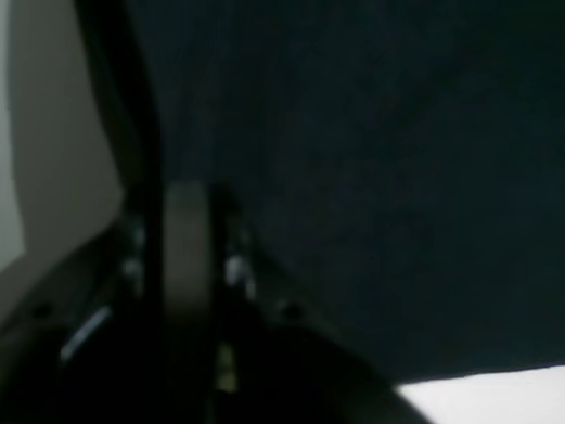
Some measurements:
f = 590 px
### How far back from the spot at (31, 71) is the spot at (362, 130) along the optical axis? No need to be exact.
Approximately 1 inch

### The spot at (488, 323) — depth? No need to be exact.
Approximately 7 inches

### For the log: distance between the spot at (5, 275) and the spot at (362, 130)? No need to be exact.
Approximately 4 inches

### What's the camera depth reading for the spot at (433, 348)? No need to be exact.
Approximately 7 inches

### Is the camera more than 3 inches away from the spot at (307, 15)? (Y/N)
Y

